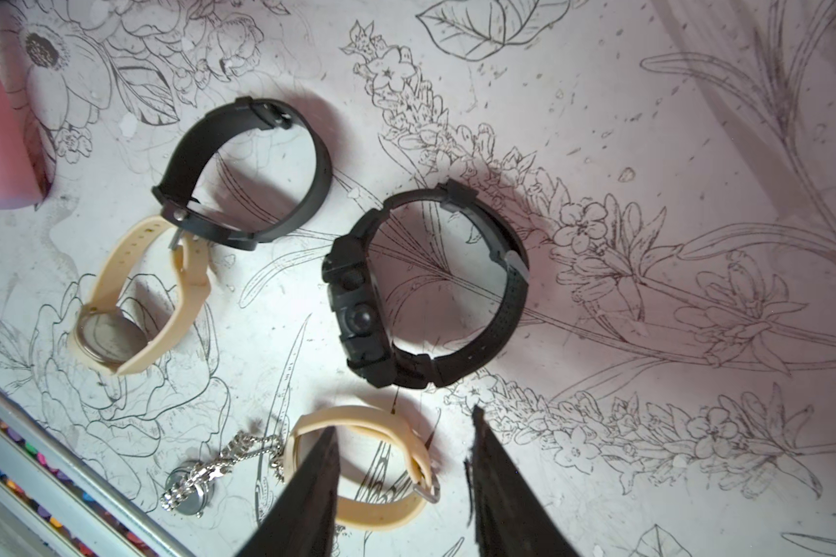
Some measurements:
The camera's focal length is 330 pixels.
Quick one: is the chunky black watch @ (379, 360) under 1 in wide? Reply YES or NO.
NO
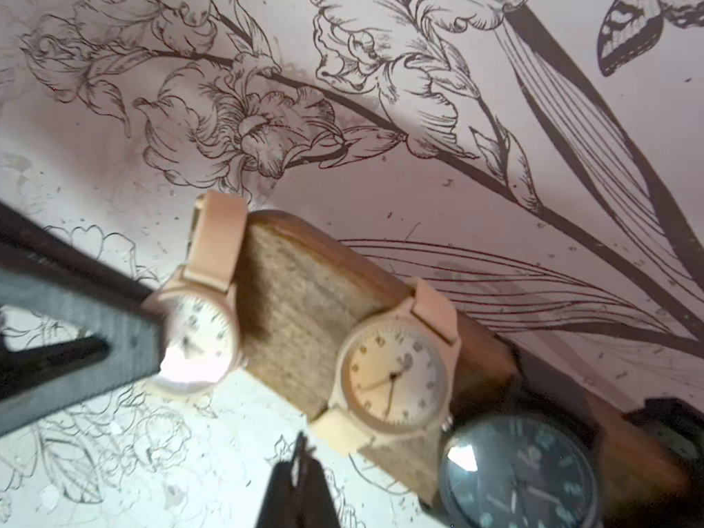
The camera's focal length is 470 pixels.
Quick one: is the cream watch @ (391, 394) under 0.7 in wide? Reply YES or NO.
NO
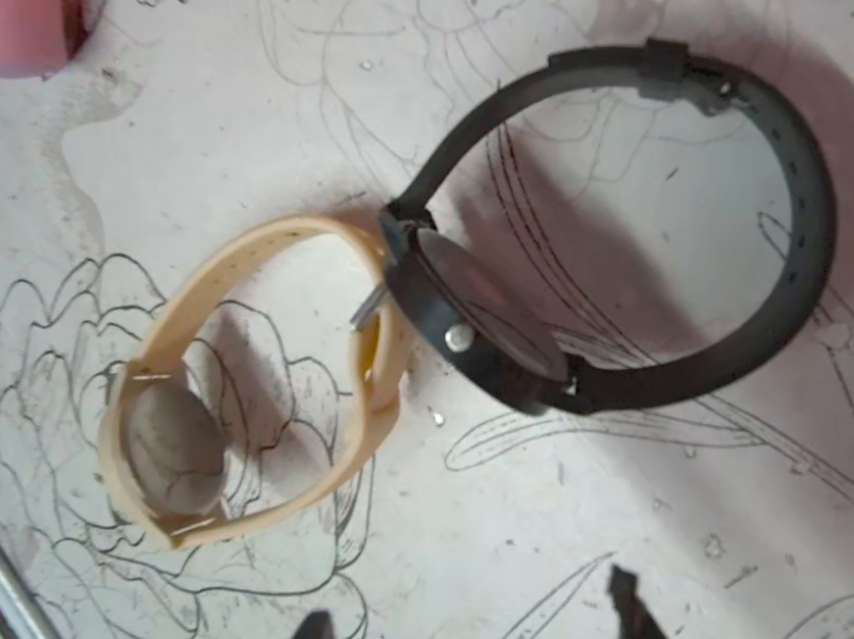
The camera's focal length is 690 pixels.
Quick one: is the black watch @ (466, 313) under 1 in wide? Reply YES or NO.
NO
